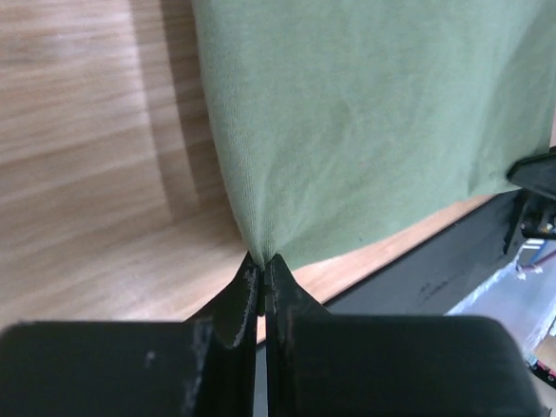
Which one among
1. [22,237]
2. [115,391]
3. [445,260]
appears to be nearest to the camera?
[115,391]

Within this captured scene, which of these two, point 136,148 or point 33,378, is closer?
point 33,378

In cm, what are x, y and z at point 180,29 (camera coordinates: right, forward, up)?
(-2.8, 10.7, 5.2)

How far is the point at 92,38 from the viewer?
9.5 cm

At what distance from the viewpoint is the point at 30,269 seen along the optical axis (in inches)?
4.32

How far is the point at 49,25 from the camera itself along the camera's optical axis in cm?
8.9

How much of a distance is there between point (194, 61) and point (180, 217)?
5.3 cm

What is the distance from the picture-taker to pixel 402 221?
213mm

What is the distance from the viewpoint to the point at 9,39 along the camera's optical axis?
0.085m

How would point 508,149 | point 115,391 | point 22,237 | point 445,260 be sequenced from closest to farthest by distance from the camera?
point 115,391
point 22,237
point 508,149
point 445,260

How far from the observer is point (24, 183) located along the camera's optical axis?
0.326 feet

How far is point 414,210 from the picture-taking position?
215 millimetres

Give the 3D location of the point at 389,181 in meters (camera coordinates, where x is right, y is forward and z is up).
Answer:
(0.056, 0.188, 0.013)

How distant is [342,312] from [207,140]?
14.9 centimetres

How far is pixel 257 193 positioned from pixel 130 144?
0.047 metres

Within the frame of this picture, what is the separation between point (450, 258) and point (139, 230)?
0.253 meters

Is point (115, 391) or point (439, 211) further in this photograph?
point (439, 211)

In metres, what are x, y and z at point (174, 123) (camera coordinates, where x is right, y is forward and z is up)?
(-0.033, 0.118, 0.027)

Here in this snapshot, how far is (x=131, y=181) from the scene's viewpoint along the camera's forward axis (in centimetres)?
11.7

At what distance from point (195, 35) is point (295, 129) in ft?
0.160

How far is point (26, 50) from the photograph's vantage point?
88 mm

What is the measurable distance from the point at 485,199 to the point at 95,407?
0.323 metres

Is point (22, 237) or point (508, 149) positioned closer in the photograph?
point (22, 237)
